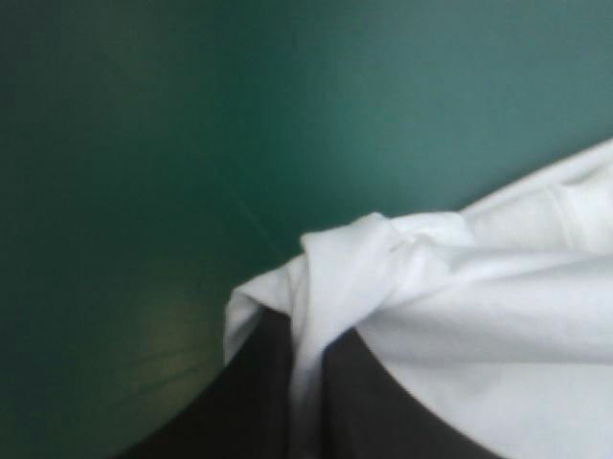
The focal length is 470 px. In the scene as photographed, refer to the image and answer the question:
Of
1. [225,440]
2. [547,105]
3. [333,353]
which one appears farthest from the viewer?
[547,105]

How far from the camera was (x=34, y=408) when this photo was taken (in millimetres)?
212

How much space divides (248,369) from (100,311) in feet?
0.491

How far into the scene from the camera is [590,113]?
177 millimetres

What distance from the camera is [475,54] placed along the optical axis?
185mm

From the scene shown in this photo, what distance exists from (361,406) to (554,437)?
8.5 centimetres

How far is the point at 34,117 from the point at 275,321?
0.176 metres

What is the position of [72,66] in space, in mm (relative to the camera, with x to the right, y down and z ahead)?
(-103, -63, 214)

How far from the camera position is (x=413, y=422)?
0.067 meters

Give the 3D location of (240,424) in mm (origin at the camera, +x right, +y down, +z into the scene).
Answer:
(-9, 30, 66)

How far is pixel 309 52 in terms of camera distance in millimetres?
196

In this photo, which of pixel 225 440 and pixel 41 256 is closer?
pixel 225 440

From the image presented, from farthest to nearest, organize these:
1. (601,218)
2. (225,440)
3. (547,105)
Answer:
(547,105)
(601,218)
(225,440)

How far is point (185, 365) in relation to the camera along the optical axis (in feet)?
0.658

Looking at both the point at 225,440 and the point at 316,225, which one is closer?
the point at 225,440

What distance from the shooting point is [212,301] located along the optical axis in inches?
7.83

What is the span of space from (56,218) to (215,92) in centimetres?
9.1

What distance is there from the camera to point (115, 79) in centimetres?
21.1

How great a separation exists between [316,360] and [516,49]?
148 millimetres

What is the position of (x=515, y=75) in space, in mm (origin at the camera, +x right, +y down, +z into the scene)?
(81, -50, 182)

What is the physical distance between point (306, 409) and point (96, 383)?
14.8 centimetres

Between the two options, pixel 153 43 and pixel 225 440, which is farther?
pixel 153 43

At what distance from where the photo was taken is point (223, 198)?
0.657 ft
